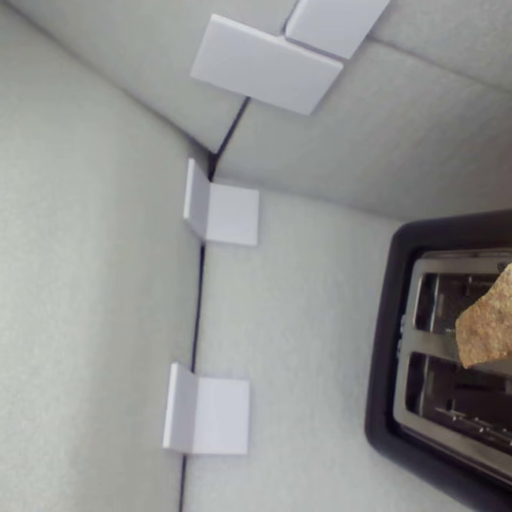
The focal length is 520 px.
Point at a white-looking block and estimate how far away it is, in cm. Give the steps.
Location: (248, 61)
Endpoints: (200, 44), (327, 89)
Apparent size = √((327 - 200)² + (89 - 44)²) = 135 px
Actual size ≈ 11.9 cm
Depth = focal length × actual size / apparent size = 520 × 11.9 / 135 = 45.8 cm
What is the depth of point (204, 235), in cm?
57.5
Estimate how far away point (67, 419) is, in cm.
36.9
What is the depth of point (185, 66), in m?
0.465
